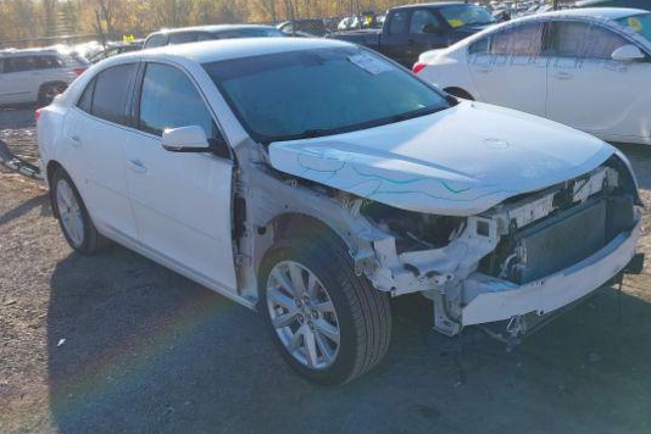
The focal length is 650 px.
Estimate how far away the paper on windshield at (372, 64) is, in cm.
452.5
